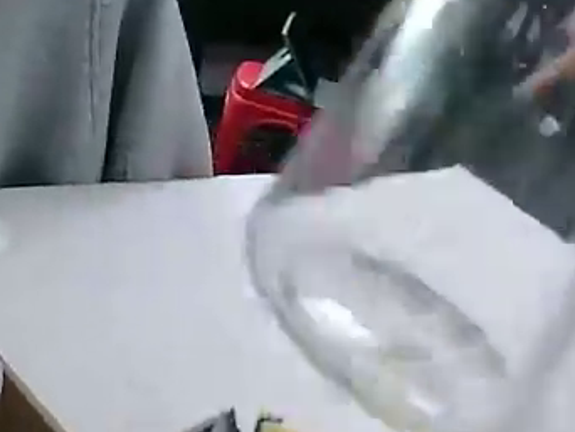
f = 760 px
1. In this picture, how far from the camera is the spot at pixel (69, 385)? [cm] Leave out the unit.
39.8
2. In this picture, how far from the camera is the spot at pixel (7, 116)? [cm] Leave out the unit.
51.2
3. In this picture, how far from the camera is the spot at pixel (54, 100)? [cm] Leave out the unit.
51.9
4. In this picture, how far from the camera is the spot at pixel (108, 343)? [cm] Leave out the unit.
43.3
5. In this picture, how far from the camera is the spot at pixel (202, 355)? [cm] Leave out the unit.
44.1
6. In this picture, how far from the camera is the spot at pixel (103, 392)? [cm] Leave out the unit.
39.9
